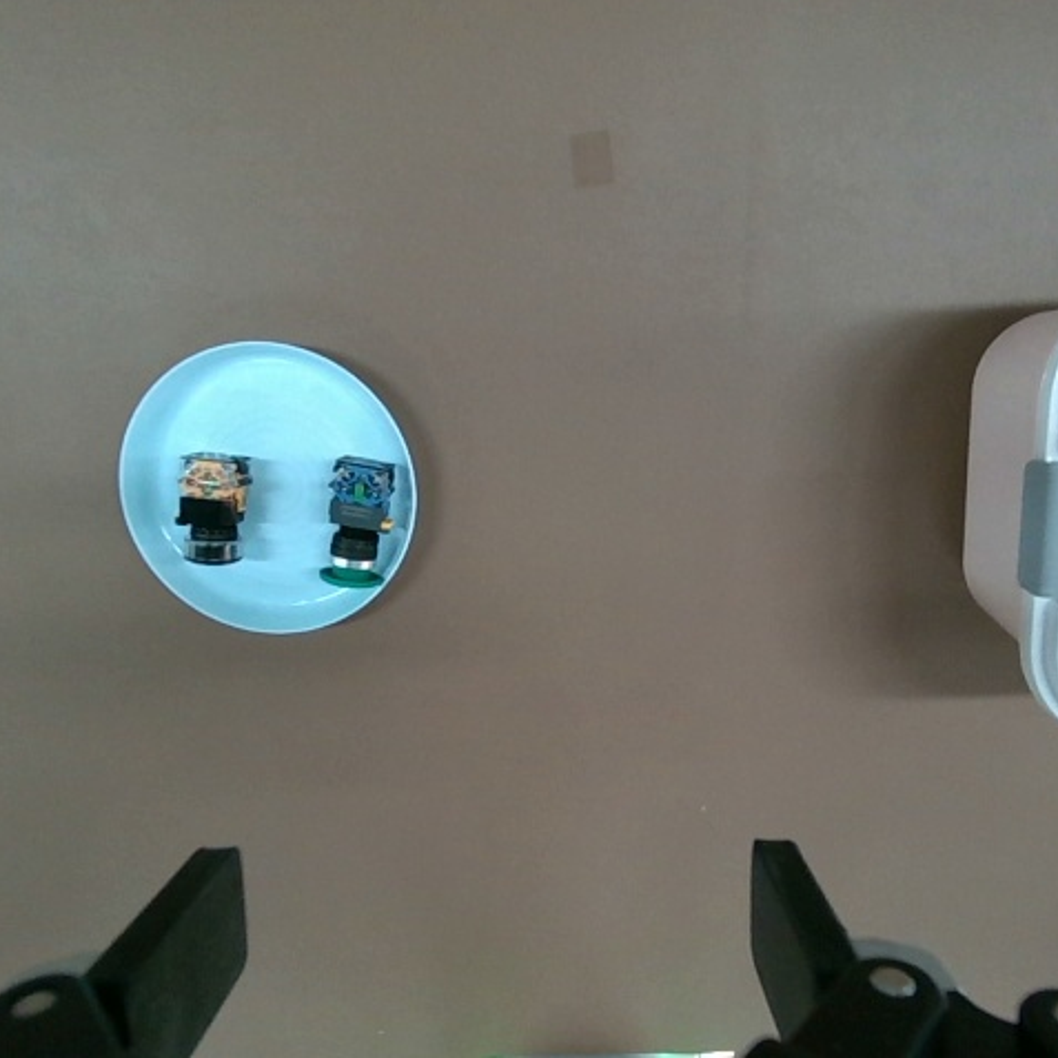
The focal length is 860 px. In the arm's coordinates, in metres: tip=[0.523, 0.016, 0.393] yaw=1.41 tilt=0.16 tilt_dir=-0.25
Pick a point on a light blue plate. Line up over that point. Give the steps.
Light blue plate: pixel (280, 404)
Spot straight below the gripper: (549, 479)
Gap right in the picture ≈ -0.167 m
Gap up in the picture ≈ 0.050 m
Picture right, in the arm's axes = (cos(yaw), sin(yaw)) = (cos(1.41), sin(1.41)) = (0.160, 0.987)
Picture up, in the arm's axes = (-sin(yaw), cos(yaw)) = (-0.987, 0.160)
Move = gap right × picture right + gap up × picture up = -0.167 × (0.160, 0.987) + 0.050 × (-0.987, 0.160) = (-0.076, -0.157) m
Goal = tip + move = (0.523, 0.016) + (-0.076, -0.157) = (0.447, -0.141) m
Length of the move = √((-0.076)² + (-0.157)²) = 0.174 m
Lined up before moving (within 0.02 m)? 0.174 ≥ 0.02, so no
